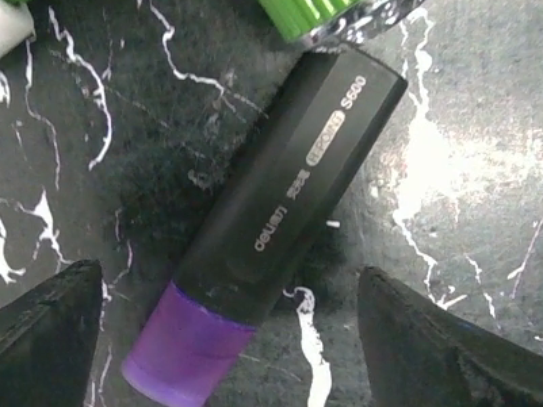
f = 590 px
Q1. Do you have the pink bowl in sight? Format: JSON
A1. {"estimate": false}

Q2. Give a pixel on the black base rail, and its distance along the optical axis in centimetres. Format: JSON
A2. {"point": null, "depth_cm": null}

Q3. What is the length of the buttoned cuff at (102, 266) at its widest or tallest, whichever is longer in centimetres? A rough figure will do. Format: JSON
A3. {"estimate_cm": null}

